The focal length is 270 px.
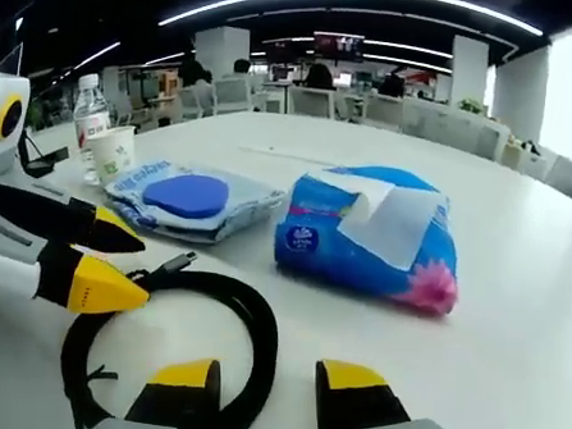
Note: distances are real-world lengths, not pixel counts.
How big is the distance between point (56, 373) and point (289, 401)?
0.143 m

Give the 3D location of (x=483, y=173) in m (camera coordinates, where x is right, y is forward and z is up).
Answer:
(0.525, 0.575, 0.122)

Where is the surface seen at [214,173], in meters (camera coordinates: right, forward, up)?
(-0.092, 0.342, 0.055)

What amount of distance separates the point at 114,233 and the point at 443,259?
0.230 m

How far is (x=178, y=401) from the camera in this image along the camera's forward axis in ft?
0.227

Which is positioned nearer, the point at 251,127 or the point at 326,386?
the point at 326,386

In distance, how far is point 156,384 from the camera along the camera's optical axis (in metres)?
0.077

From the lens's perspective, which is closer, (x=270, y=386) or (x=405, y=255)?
(x=270, y=386)

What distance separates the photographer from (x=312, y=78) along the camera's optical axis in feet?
7.868

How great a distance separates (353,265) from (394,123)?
245.3 centimetres

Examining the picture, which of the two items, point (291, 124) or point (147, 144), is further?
point (291, 124)

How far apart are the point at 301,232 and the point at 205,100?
2978 mm

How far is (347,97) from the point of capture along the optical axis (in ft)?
7.793

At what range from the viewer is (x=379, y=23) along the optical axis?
12.362ft

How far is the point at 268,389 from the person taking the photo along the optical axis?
0.113 metres

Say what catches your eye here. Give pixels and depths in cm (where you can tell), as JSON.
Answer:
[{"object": "paper cup", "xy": [113, 154], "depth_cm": 30.2}, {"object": "water bottle", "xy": [91, 109]}, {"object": "blue tissue pack", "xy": [366, 237], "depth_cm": 17.5}, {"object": "coiled black cable", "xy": [261, 327]}, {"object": "white table", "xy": [545, 314]}]

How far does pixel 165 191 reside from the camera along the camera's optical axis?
0.947 feet

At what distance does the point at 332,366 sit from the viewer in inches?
3.84
